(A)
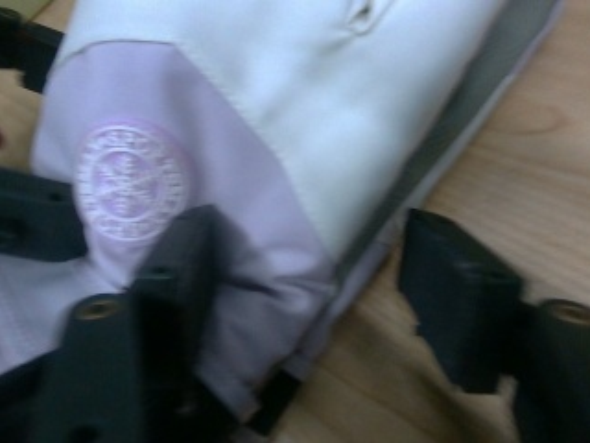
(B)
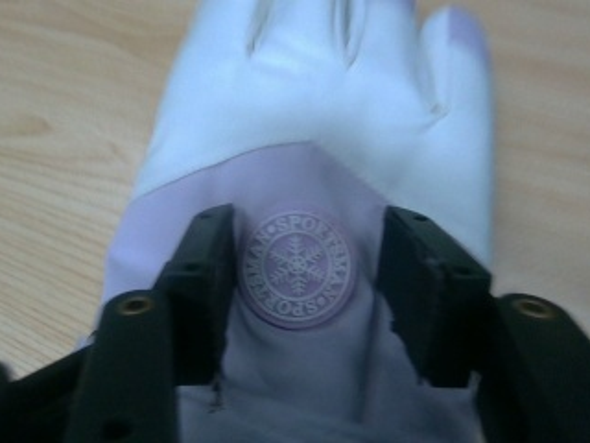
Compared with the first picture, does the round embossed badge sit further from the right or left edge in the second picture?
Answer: Left.
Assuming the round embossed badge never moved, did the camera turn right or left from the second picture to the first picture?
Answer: Right.
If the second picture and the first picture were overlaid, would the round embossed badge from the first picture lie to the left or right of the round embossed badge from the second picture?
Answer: Left.
